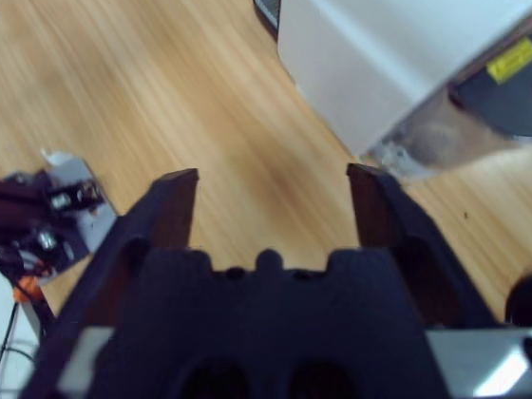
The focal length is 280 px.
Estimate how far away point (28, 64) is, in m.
0.359
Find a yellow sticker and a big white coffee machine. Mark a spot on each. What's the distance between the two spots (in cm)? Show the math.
Yellow sticker: at (512, 59), depth ≈ 18.9 cm
Big white coffee machine: at (403, 28), depth ≈ 18.5 cm
Gap in the image plane ≈ 8.0 cm
Depth gap = 18.9 − 18.5 = 0.4 cm
Distance = √(gap in the image plane² + depth gap²) = √(8.0² + 0.4²) = 8.0 cm
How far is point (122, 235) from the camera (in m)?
0.077
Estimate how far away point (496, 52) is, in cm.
18.9
